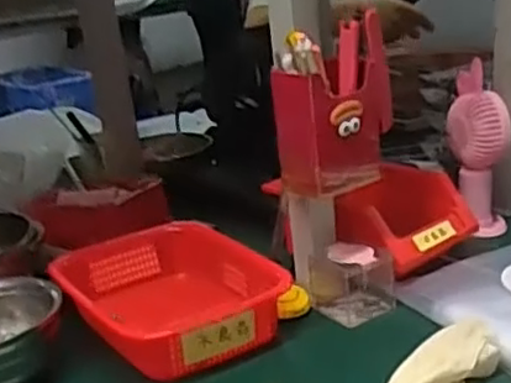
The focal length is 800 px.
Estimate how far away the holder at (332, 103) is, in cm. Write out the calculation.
Endpoints: (344, 23), (343, 190)
Real size ≈ 13.6 cm
Apparent size = √((344 − 343)² + (190 − 23)²) = 167 px
Depth = focal length × real size / apparent size = 800 × 13.6 / 167 = 65.1 cm
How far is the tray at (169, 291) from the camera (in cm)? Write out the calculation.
Endpoints: (91, 327), (286, 270)
Real size ≈ 18.0 cm
Apparent size = √((286 − 91)² + (327 − 270)²) = 203 px
Depth = focal length × real size / apparent size = 800 × 18.0 / 203 = 70.9 cm
